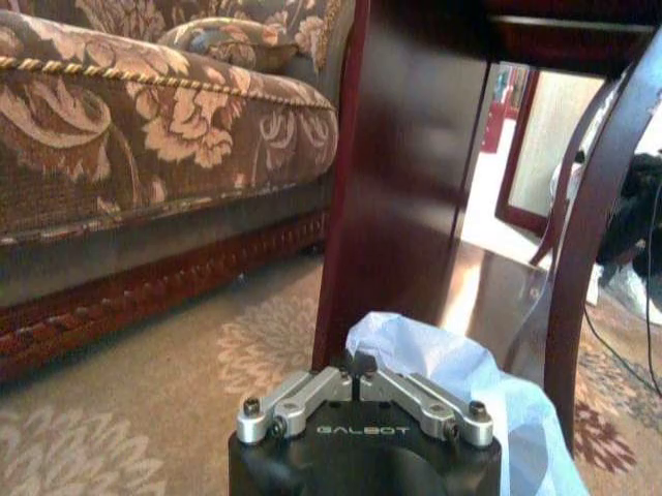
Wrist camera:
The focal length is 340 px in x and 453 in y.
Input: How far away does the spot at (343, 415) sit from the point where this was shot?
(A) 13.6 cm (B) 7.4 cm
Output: (A) 13.6 cm
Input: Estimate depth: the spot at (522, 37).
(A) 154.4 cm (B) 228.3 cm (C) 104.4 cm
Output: (C) 104.4 cm
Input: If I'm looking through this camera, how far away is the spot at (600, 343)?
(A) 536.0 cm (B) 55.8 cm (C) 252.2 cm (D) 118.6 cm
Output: (D) 118.6 cm
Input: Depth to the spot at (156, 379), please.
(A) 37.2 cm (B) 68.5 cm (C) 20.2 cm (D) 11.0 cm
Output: (B) 68.5 cm
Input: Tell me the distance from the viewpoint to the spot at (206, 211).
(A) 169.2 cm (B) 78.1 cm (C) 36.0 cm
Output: (B) 78.1 cm
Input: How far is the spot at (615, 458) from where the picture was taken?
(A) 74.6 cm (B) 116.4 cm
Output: (A) 74.6 cm
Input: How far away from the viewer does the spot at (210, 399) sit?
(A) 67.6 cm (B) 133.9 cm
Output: (A) 67.6 cm
